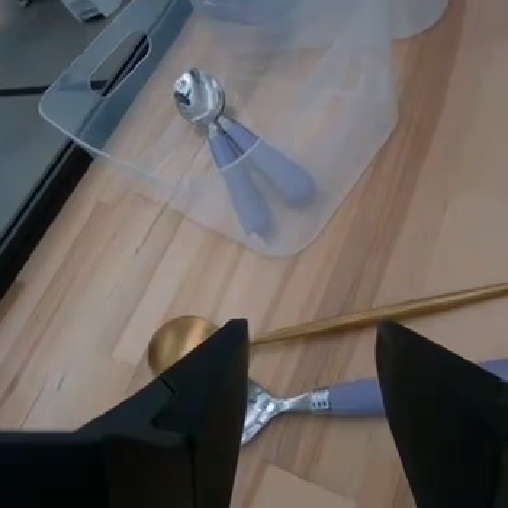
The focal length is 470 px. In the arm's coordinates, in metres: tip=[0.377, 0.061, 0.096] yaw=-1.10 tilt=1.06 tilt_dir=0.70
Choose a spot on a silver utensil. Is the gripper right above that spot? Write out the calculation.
Silver utensil: at (350, 399)
Where the gripper would land: (402, 462)
Offset right in the image ≈ -0.016 m
Offset up in the image ≈ 0.024 m
Image right, in the arm's axes = (cos(yaw), sin(yaw)) = (cos(-1.10), sin(-1.10)) = (0.454, -0.891)
Image up, in the arm's axes = (-sin(yaw), cos(yaw)) = (0.891, 0.454)
Move = offset right * image right + offset up * image up = -0.016 * (0.454, -0.891) + 0.024 * (0.891, 0.454) = (0.014, 0.025) m
Goal = tip + move = (0.377, 0.061) + (0.014, 0.025) = (0.391, 0.086) m
Distance to move = sqrt(0.014^2 + 0.025^2) = 0.029 m
Lined up (within 0.02 m)? 0.029 >= 0.02, so no
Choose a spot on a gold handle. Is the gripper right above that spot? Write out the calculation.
Gold handle: at (427, 305)
Where the gripper would land: (402, 462)
Offset right in the image ≈ 0.023 m
Offset up in the image ≈ 0.062 m
Image right, in the arm's axes = (cos(yaw), sin(yaw)) = (cos(-1.10), sin(-1.10)) = (0.454, -0.891)
Image up, in the arm's axes = (-sin(yaw), cos(yaw)) = (0.891, 0.454)
Move = offset right * image right + offset up * image up = 0.023 * (0.454, -0.891) + 0.062 * (0.891, 0.454) = (0.066, 0.008) m
Goal = tip + move = (0.377, 0.061) + (0.066, 0.008) = (0.443, 0.069) m
Distance to move = sqrt(0.066^2 + 0.008^2) = 0.066 m
Lined up (within 0.02 m)? 0.066 >= 0.02, so no
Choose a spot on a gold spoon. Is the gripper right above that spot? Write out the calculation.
Gold spoon: at (185, 331)
Where the gripper would land: (402, 462)
Offset right in the image ≈ -0.096 m
Offset up in the image ≈ 0.068 m
Image right, in the arm's axes = (cos(yaw), sin(yaw)) = (cos(-1.10), sin(-1.10)) = (0.454, -0.891)
Image up, in the arm's axes = (-sin(yaw), cos(yaw)) = (0.891, 0.454)
Move = offset right * image right + offset up * image up = -0.096 * (0.454, -0.891) + 0.068 * (0.891, 0.454) = (0.017, 0.116) m
Goal = tip + move = (0.377, 0.061) + (0.017, 0.116) = (0.394, 0.177) m
Distance to move = sqrt(0.017^2 + 0.116^2) = 0.117 m
Lined up (within 0.02 m)? 0.117 >= 0.02, so no
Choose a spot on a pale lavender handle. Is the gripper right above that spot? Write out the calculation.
Pale lavender handle: at (292, 180)
Where the gripper would land: (402, 462)
Offset right in the image ≈ -0.036 m
Offset up in the image ≈ 0.159 m
Image right, in the arm's axes = (cos(yaw), sin(yaw)) = (cos(-1.10), sin(-1.10)) = (0.454, -0.891)
Image up, in the arm's axes = (-sin(yaw), cos(yaw)) = (0.891, 0.454)
Move = offset right * image right + offset up * image up = -0.036 * (0.454, -0.891) + 0.159 * (0.891, 0.454) = (0.125, 0.104) m
Goal = tip + move = (0.377, 0.061) + (0.125, 0.104) = (0.502, 0.165) m
Distance to move = sqrt(0.125^2 + 0.104^2) = 0.163 m
Lined up (within 0.02 m)? 0.163 >= 0.02, so no
